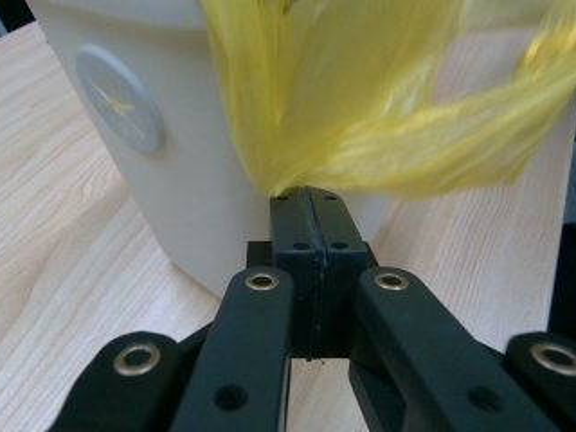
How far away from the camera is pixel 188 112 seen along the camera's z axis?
90 millimetres

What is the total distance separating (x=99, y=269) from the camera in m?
0.220

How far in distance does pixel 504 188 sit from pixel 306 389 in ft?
0.565

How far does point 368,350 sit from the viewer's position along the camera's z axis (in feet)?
0.255

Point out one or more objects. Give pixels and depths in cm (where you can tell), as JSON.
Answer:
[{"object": "bin", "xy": [188, 180], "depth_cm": 12.2}, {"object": "bag", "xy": [359, 90]}]

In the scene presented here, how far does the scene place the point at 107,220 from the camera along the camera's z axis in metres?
0.245

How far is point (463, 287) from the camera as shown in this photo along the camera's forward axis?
20.1 cm

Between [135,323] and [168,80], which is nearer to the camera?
[168,80]

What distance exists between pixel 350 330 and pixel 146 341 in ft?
0.146

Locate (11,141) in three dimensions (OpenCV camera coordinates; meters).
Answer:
(-0.228, -0.062, 0.311)

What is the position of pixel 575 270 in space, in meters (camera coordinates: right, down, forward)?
(0.209, 0.040, 0.291)

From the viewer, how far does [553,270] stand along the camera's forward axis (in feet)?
0.671

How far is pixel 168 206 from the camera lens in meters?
0.159

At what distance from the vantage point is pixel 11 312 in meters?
0.203

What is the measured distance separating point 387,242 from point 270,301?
16.3cm

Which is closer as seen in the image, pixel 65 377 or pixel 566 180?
pixel 65 377

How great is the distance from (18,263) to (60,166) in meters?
0.089

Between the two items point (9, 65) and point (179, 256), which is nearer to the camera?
point (179, 256)
